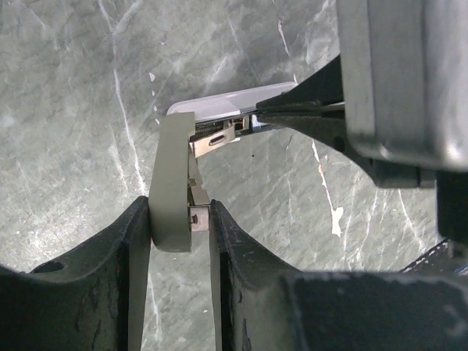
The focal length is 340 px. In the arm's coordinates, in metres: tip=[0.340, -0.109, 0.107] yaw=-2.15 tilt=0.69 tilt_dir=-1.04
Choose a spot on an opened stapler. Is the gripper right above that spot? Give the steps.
Opened stapler: at (172, 163)
Spot straight below the gripper: (182, 205)
Gap right in the picture ~ 0.000 m
Gap up in the picture ~ 0.014 m
Picture right, in the arm's axes = (cos(yaw), sin(yaw)) = (cos(-2.15), sin(-2.15)) = (-0.547, -0.837)
Picture up, in the arm's axes = (-sin(yaw), cos(yaw)) = (0.837, -0.547)
Move = gap right * picture right + gap up * picture up = 0.000 * (-0.547, -0.837) + 0.014 * (0.837, -0.547) = (0.012, -0.008) m
New position = tip + move = (0.340, -0.109) + (0.012, -0.008) = (0.352, -0.117) m
Distance to move = sqrt(0.012**2 + (-0.008)**2) = 0.014 m
Lined up (within 0.02 m)? 0.014 < 0.02, so yes
